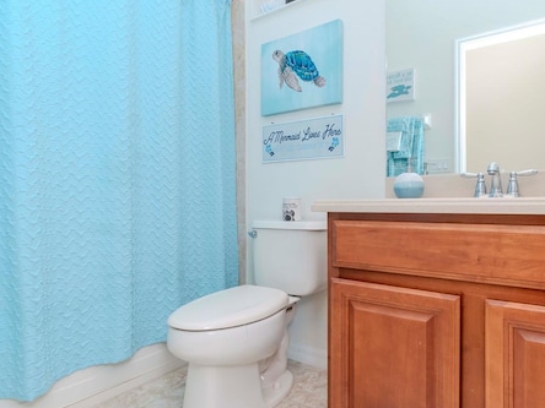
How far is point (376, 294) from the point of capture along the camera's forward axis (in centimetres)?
91

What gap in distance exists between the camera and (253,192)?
192 centimetres

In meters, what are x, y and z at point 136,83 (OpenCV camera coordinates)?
(-0.55, -0.49, 1.54)

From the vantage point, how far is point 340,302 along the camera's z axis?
0.99 m

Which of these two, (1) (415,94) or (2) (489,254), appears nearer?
(2) (489,254)

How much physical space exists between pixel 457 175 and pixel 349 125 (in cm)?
52

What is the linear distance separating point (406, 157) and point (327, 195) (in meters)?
0.40

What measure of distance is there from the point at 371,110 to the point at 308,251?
0.66 m

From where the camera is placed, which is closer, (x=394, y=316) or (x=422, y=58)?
(x=394, y=316)

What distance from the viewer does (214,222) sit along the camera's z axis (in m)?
1.80

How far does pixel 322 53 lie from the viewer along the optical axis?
1.63 meters

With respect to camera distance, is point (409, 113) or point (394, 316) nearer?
point (394, 316)

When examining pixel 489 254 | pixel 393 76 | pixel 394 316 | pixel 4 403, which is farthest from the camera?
pixel 393 76

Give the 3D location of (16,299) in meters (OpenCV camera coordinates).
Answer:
(-0.79, 0.30, 1.19)

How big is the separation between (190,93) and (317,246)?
95 cm

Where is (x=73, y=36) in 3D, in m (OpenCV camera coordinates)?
(-0.69, -0.59, 1.35)

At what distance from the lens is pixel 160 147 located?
1602 millimetres

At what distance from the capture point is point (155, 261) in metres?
1.57

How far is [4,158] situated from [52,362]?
689mm

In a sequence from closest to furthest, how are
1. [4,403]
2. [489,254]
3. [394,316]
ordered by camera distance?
[489,254]
[394,316]
[4,403]

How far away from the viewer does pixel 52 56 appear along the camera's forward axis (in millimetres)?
1286

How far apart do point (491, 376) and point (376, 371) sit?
0.29m

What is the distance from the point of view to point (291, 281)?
1484 mm
